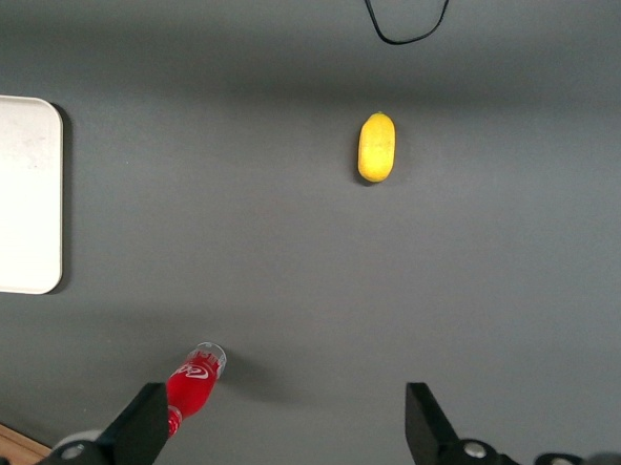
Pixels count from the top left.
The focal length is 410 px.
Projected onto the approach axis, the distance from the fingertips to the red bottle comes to twelve inches.
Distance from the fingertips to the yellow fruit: seventeen inches.
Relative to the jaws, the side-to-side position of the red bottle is five inches left.
